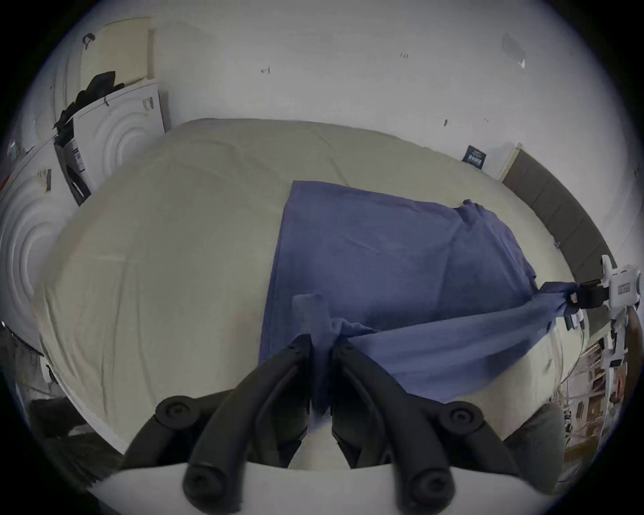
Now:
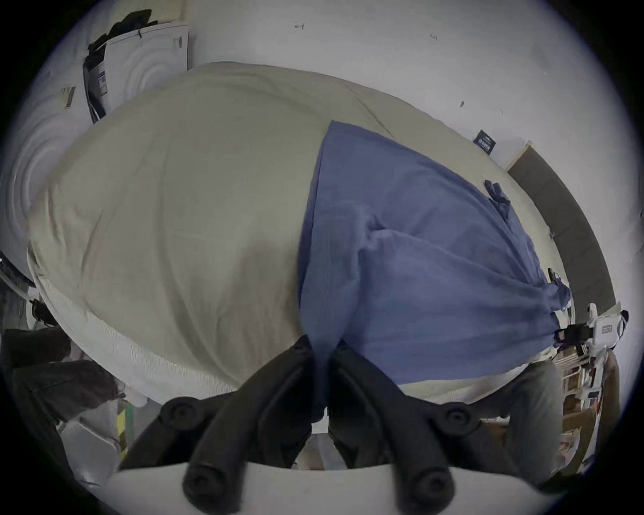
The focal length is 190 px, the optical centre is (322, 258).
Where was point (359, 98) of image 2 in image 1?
[334, 154]
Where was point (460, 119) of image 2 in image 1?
[447, 140]
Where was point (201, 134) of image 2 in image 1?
[161, 272]
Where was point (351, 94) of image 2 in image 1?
[324, 150]
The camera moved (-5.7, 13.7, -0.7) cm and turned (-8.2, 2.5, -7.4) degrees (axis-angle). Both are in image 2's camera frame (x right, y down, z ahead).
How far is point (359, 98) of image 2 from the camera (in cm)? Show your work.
Same point in image 1: (334, 154)
Lens distortion: too large to triangulate
Depth ≈ 42.1 cm
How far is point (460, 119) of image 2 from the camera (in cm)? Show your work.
Same point in image 1: (447, 140)
Lens distortion: too large to triangulate
Depth ≈ 74.2 cm
